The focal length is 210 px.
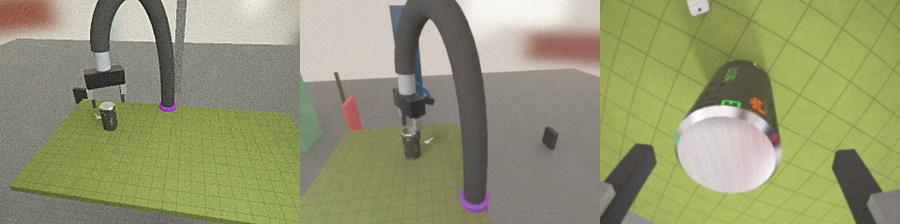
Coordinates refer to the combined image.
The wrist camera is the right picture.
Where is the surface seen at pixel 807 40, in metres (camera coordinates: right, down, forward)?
(0.060, -0.073, 0.204)

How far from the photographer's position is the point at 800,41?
205 millimetres

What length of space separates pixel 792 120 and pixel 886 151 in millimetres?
160

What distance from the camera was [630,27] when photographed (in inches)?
7.96

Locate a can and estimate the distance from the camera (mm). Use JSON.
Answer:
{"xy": [731, 130], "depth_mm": 112}

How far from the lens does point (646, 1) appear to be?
189mm

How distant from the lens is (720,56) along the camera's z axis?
0.215m

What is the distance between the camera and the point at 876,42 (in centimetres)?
19.9

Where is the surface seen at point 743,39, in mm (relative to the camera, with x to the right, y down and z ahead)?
(-7, -74, 207)

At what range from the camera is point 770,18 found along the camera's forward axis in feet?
0.643

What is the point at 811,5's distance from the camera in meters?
0.187

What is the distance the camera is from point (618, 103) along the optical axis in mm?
247

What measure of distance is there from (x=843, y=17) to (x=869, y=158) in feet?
0.659
